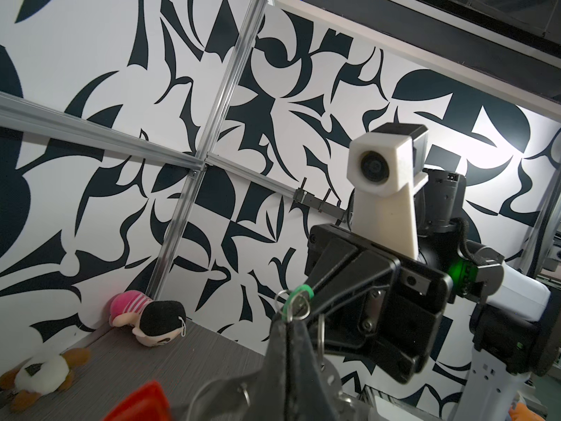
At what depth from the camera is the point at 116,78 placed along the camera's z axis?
384 millimetres

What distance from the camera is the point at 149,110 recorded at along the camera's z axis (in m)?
0.48

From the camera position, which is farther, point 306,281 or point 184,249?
point 184,249

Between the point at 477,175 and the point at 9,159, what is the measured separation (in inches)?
40.12

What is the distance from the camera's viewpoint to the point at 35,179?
0.34 metres

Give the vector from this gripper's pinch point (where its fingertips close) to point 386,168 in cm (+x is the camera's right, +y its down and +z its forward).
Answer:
(6.1, -7.1, 4.0)

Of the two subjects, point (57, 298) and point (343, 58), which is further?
point (343, 58)

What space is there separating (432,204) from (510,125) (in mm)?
769

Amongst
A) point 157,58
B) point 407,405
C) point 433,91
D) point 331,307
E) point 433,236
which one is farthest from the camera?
point 407,405

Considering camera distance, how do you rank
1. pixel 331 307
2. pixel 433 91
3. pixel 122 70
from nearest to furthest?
pixel 331 307 → pixel 122 70 → pixel 433 91

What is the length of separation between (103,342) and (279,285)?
451 millimetres

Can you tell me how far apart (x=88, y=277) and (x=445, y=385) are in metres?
1.02

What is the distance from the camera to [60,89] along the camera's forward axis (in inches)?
12.47

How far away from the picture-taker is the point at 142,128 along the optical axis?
1.575 feet

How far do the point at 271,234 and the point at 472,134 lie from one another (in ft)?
2.21

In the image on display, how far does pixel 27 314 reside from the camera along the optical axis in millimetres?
407

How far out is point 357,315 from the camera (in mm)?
153

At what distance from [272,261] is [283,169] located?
0.914 ft

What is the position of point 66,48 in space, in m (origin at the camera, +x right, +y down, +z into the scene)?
(-0.275, -0.195, 0.303)

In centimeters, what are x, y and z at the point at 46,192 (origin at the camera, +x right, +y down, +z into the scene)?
(-34.8, -2.6, 35.9)

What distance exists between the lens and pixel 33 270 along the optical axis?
0.39 metres

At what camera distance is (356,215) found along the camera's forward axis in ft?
0.59

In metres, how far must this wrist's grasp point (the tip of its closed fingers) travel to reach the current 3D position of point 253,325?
0.75

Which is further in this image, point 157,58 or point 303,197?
point 303,197

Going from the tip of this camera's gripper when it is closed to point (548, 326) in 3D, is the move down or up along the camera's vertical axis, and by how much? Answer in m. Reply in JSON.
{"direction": "down", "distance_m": 0.108}

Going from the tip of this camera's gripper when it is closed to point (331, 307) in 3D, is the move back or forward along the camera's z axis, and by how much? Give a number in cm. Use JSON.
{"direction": "forward", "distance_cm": 3.4}

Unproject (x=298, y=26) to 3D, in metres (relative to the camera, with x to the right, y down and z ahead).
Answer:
(0.056, -0.536, 0.710)
